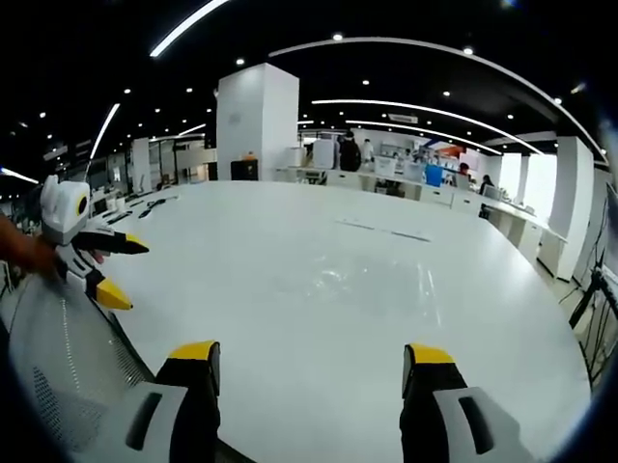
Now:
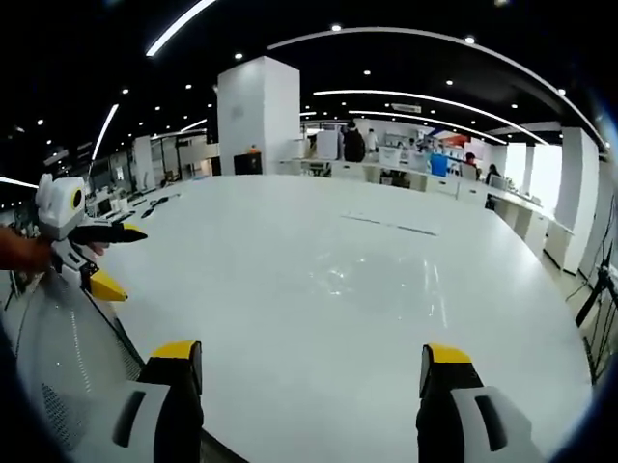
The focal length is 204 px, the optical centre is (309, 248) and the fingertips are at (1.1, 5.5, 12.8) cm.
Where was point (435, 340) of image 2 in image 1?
[420, 340]
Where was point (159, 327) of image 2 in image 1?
[160, 327]
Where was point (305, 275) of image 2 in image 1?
[300, 279]
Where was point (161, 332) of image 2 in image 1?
[162, 331]
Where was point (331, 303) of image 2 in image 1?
[327, 305]
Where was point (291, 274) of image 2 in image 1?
[288, 277]
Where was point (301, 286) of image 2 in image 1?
[298, 289]
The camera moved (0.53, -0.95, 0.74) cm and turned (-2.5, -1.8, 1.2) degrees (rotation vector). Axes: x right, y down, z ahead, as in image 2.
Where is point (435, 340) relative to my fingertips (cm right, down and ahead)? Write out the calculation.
Match in image 1: (420, 340)
Lens distortion: too large to triangulate
Estimated depth: about 20.8 cm
Right of the camera: about 16.3 cm
Down from the camera: about 11.9 cm
From the fingertips = (right, down, depth) - fingertips = (16.3, 11.9, 20.8) - (1.1, 5.5, 12.8) = (15.2, 6.4, 8.0) cm
Is that point where the fingertips would close? no
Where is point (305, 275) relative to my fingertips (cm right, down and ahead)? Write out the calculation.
Match in image 1: (300, 279)
Lens distortion: small
Corrected for the turn = (300, 279) rotated by (2.5, 1.8, -1.2) degrees = (307, 270)
Shift in y = 270 - 275 = -5 px, too small to triangulate
Estimated depth: about 34.2 cm
Right of the camera = (x - centre x) * depth / focal length = (305 - 309) * 34.2 / 204 = -0.7 cm
Down from the camera = (y - centre y) * depth / focal length = (275 - 248) * 34.2 / 204 = 4.5 cm
From the fingertips = (right, down, depth) - fingertips = (-0.7, 4.5, 34.2) - (1.1, 5.5, 12.8) = (-1.8, -1.0, 21.4) cm
Is that point where the fingertips would close? no
